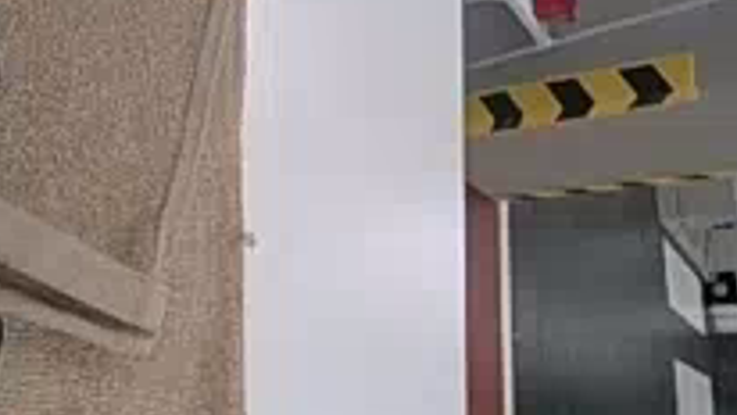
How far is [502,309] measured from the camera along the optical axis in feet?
9.87

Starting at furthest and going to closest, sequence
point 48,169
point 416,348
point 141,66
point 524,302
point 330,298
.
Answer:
point 524,302
point 416,348
point 330,298
point 141,66
point 48,169

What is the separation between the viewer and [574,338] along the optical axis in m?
3.88

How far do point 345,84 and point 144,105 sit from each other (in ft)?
0.53

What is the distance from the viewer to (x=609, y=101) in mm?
2111

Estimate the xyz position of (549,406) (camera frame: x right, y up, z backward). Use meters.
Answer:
(0.754, -0.847, -3.429)

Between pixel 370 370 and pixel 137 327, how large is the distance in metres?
0.18

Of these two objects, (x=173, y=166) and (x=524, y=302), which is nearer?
(x=173, y=166)

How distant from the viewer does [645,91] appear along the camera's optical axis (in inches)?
81.38

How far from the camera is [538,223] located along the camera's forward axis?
3.56 metres

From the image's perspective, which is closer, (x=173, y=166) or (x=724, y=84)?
(x=173, y=166)

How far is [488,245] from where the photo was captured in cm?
295.6

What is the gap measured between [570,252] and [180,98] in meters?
3.85

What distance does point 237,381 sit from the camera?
11.55 inches

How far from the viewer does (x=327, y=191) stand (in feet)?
1.26

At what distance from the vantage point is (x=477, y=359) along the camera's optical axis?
2.75 m

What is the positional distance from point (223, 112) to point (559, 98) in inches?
77.24

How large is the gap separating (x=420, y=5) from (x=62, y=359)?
0.36 m

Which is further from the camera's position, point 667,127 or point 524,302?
point 524,302

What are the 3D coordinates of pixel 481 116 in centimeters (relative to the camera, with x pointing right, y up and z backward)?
(31.1, 26.0, -226.6)

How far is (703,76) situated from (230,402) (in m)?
1.96

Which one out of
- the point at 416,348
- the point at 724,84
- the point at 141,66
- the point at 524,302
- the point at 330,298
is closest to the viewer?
the point at 141,66

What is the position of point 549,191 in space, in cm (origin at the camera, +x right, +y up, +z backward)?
(62.2, 5.7, -282.6)
